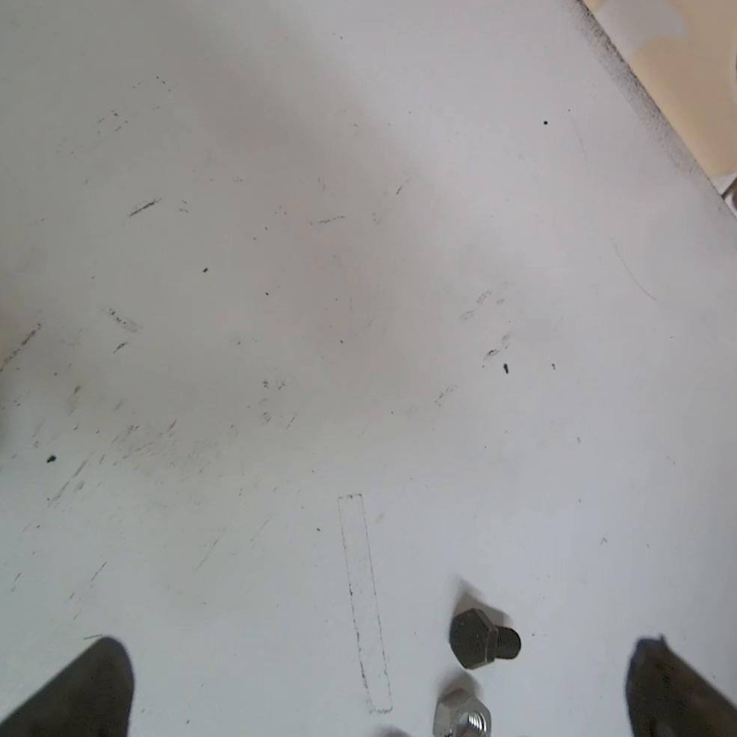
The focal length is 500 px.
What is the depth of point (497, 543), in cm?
26.2
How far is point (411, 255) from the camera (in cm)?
26.4
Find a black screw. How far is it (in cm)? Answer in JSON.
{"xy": [481, 639], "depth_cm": 23.0}
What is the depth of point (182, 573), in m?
0.190
